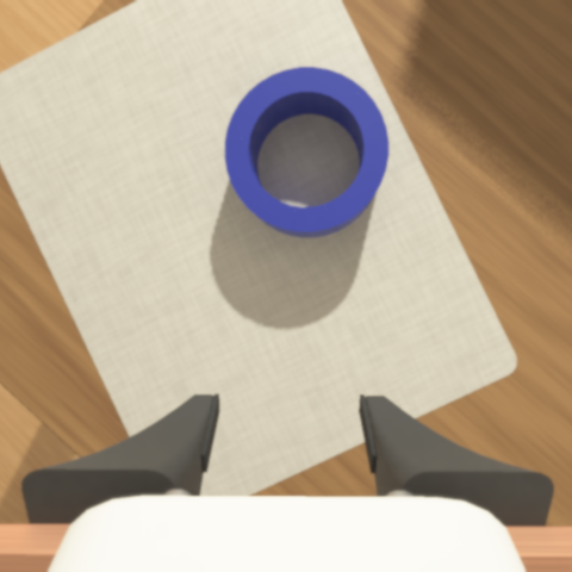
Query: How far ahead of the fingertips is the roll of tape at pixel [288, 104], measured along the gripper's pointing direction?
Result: 0.278 meters
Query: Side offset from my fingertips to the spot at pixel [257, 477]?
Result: left by 0.026 meters
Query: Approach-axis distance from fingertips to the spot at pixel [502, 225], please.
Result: 0.267 meters
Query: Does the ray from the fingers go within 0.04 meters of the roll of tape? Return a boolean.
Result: false
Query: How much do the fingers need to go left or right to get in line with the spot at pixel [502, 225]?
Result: right by 0.154 meters
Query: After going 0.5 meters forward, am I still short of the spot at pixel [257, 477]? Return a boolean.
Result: false
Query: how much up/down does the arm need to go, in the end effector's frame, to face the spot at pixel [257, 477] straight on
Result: down by 0.209 meters
